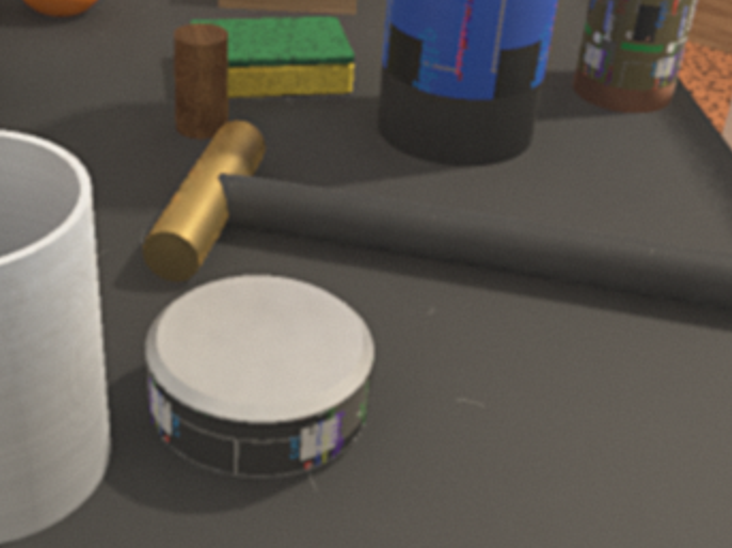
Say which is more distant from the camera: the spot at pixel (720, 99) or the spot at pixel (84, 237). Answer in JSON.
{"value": "spot at pixel (720, 99)"}
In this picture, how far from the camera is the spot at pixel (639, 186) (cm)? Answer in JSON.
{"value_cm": 59.8}
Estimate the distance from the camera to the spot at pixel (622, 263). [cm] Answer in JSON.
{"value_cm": 49.9}
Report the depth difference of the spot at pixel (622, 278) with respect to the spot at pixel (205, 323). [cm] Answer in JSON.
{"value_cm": 8.4}
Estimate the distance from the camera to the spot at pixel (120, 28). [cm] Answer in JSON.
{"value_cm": 72.5}
